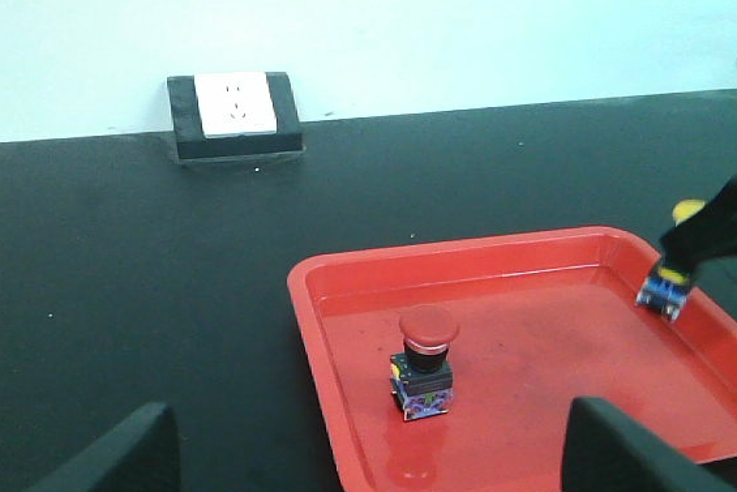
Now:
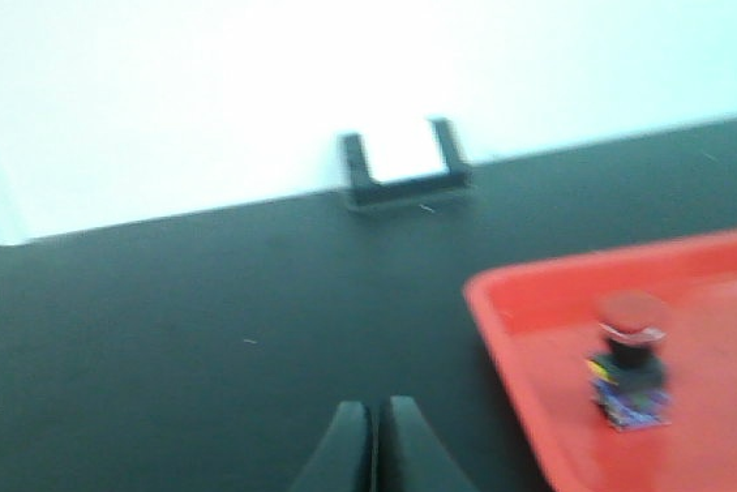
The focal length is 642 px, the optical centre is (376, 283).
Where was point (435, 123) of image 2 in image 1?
[271, 76]
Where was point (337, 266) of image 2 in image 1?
[155, 228]
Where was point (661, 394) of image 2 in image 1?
[447, 392]
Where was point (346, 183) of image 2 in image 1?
[171, 130]
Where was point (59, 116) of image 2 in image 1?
out of view
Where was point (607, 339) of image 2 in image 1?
[406, 346]
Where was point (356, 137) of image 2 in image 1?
[186, 81]
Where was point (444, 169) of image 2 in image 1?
[277, 128]
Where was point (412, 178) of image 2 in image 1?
[244, 135]
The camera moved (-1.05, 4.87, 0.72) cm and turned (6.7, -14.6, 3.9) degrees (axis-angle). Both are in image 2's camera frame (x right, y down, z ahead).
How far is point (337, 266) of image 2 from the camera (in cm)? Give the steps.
In image 1: (155, 228)
Lens distortion: small
Corrected for the turn = (155, 228) rotated by (-6.7, 14.6, -3.9) degrees = (326, 313)
Disparity in y = 313 - 266 = 47 px
Pixels from centre = 313 - 283 = 30 px
Depth = (focal length * move down - pixels from centre * move ahead) / disparity = (642 * 4.87 - 30 * 0.72) / 47 = (3126.54 - 21.6) / 47 = 3104.94 / 47 = 66.1 cm
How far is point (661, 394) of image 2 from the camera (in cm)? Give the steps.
In image 1: (447, 392)
Lens distortion: small
Corrected for the turn = (447, 392) rotated by (-6.7, 14.6, -3.9) degrees = (637, 470)
Disparity in y = 470 - 394 = 76 px
Pixels from centre = 470 - 283 = 187 px
Depth = (focal length * move down - pixels from centre * move ahead) / disparity = (642 * 4.87 - 187 * 0.72) / 76 = (3126.54 - 134.64) / 76 = 2991.9 / 76 = 39.4 cm
